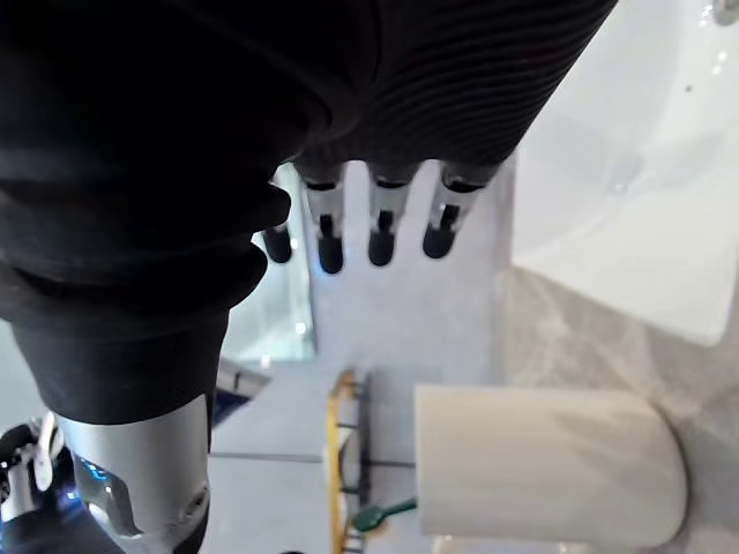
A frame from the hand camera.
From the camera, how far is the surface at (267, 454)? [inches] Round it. ~27 inches
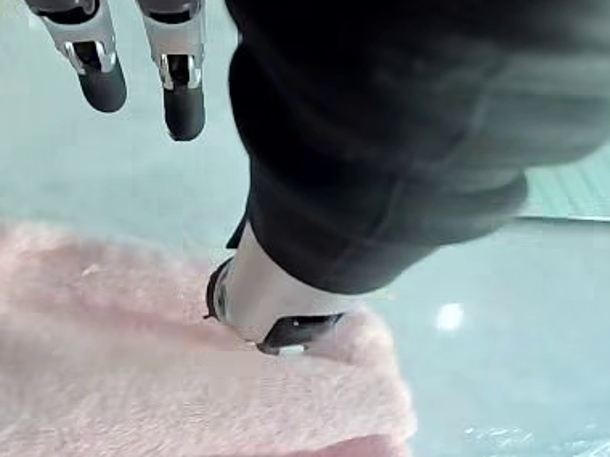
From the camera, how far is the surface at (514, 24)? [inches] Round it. ~2 inches
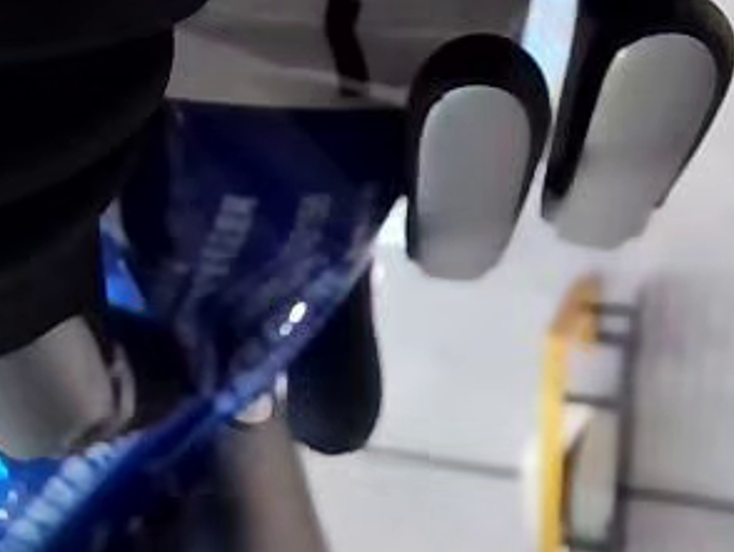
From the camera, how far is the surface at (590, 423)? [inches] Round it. ~23 inches
